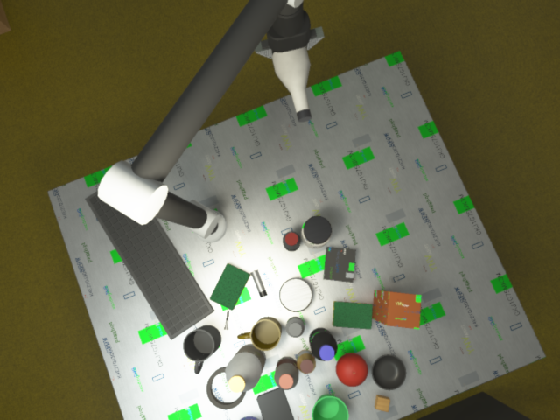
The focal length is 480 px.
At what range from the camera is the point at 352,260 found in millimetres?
1199

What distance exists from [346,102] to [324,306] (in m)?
0.543

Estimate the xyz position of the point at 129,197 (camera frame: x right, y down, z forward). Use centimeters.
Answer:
(-20.3, -1.7, 64.4)

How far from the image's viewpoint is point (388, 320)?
100.9 cm

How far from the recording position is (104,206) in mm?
1249

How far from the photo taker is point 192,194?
1264mm

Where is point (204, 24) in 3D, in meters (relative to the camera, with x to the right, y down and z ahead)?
(-0.334, -0.816, 2.111)

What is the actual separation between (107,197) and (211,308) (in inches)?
24.14

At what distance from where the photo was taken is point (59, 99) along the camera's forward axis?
81.84 inches

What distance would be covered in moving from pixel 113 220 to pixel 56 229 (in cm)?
90.3

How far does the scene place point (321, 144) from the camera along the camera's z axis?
1.275m

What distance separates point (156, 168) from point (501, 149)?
1.729 metres

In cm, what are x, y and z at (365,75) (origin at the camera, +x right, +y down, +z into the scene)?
(23.1, -36.4, 130.0)

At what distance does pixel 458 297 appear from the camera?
1206 mm

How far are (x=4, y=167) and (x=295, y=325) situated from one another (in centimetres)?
159.3

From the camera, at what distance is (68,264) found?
1.970 m

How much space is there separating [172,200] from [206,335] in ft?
1.746

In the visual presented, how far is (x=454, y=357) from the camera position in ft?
3.886

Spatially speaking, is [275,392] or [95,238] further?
[95,238]
